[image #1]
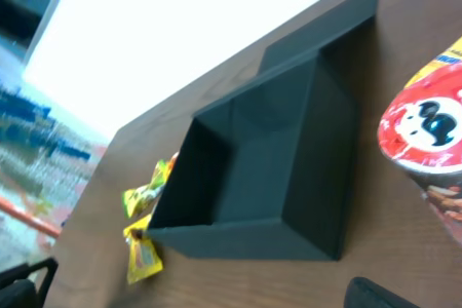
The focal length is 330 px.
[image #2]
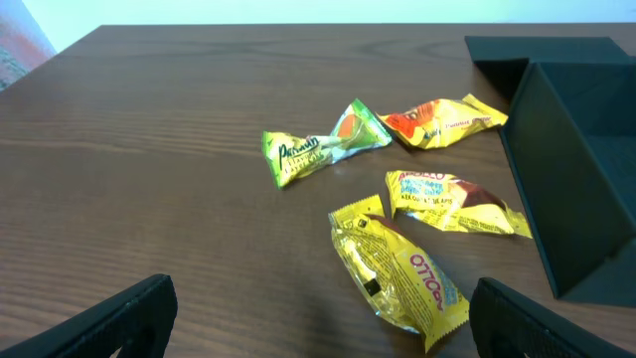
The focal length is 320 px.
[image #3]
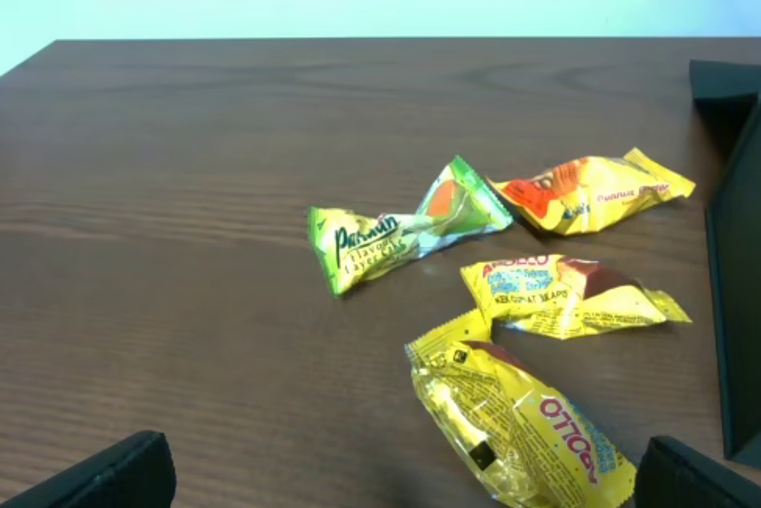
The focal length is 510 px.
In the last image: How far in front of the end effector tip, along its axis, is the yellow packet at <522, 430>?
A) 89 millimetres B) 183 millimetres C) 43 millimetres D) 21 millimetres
A
